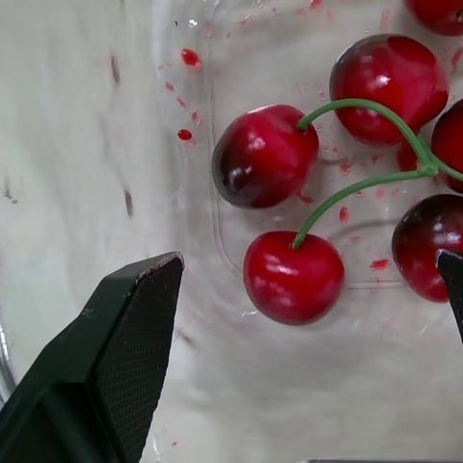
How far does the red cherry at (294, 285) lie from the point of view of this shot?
10.9 centimetres.
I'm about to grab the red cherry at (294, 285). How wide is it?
3.1 centimetres.
